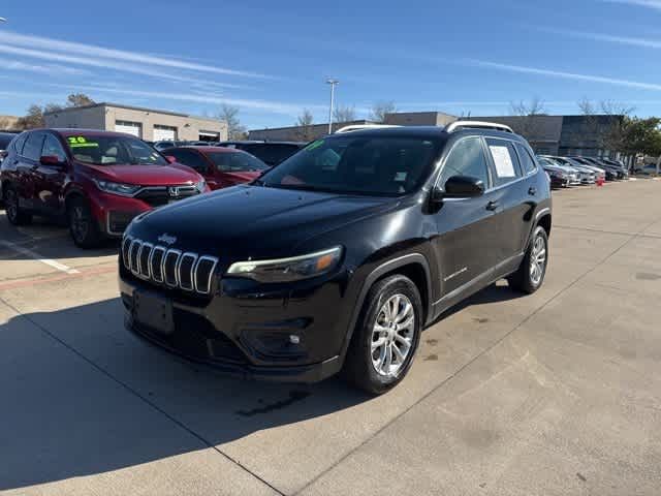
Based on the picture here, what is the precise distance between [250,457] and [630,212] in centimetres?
1607

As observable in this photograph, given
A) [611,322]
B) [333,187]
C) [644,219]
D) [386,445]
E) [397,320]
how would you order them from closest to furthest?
[386,445]
[397,320]
[333,187]
[611,322]
[644,219]

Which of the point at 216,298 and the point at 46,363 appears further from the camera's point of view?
the point at 46,363

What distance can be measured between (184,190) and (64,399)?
437cm

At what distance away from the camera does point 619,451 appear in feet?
9.14

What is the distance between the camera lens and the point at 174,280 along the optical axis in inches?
116

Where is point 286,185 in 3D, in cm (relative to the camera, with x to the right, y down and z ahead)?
(-36, -51, 414)

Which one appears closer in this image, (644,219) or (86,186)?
(86,186)

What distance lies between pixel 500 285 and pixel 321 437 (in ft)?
12.5

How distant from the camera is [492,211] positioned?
4.36m

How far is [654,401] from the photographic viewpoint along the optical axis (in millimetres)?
3354

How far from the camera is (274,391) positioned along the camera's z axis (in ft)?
10.9

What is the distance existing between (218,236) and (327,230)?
62 centimetres

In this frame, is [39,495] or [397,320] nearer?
[39,495]

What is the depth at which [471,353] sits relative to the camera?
4.01 m

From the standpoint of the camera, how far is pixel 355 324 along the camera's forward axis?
2971mm

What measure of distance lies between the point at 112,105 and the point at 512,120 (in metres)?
48.4

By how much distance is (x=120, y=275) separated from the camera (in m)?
3.47

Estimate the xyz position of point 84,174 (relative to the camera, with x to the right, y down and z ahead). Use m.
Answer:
(-3.34, -1.00, 6.90)

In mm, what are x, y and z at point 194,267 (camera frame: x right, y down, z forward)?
(-757, 107, 2840)

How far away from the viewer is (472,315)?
193 inches

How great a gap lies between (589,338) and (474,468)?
7.95 ft

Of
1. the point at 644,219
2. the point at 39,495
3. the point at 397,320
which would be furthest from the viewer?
the point at 644,219
